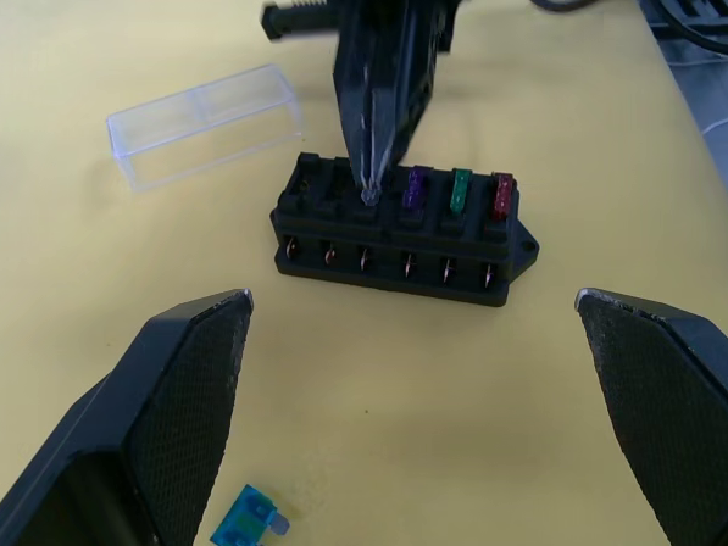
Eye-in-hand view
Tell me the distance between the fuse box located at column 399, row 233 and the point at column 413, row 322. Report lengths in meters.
0.036 m
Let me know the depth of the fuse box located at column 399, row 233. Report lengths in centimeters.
17.6 cm
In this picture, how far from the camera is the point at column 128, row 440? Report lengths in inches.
2.3 in
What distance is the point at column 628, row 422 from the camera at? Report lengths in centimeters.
8.3 cm
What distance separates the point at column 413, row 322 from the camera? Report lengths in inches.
7.4 in
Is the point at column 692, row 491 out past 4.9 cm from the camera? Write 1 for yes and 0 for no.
1
